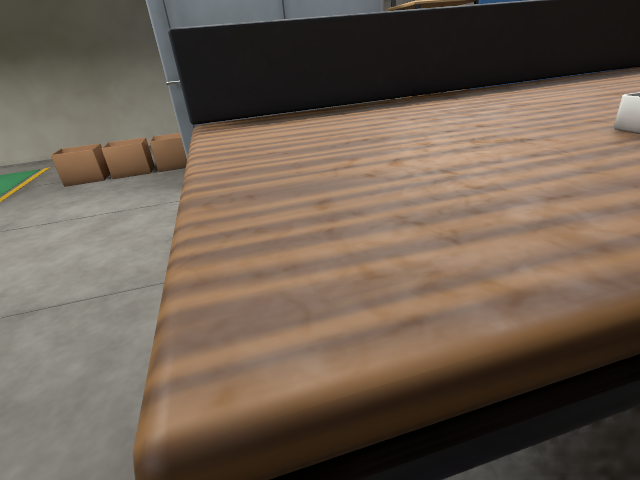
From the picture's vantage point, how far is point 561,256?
0.261 metres

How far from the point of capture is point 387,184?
0.425 metres

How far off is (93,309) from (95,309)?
10 millimetres

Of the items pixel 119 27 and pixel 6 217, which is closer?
pixel 6 217

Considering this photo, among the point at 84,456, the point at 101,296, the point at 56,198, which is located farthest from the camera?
the point at 56,198

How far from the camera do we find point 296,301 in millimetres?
241

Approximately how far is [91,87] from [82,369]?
14.931ft

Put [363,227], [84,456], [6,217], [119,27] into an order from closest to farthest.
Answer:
[363,227] < [84,456] < [6,217] < [119,27]

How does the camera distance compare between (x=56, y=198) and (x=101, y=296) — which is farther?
(x=56, y=198)

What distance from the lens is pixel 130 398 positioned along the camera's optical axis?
4.047ft

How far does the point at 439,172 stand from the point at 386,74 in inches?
27.05

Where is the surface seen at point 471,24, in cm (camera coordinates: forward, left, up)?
(102.1, -42.9, 61.0)

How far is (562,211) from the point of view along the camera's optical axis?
1.065 feet

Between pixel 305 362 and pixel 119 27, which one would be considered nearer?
pixel 305 362

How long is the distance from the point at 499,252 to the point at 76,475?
128.3 centimetres

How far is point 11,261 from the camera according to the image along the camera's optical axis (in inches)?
87.99

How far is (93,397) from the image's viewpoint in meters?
1.251

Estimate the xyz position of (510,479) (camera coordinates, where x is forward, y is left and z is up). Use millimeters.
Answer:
(904, -477, -600)

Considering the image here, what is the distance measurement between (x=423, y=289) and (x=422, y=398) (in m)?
0.078

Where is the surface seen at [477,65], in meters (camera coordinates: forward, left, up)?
(1.078, -0.471, 0.521)

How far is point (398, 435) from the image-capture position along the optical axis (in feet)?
0.617

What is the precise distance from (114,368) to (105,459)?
1.253 ft

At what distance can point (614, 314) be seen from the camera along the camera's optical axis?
20.9cm
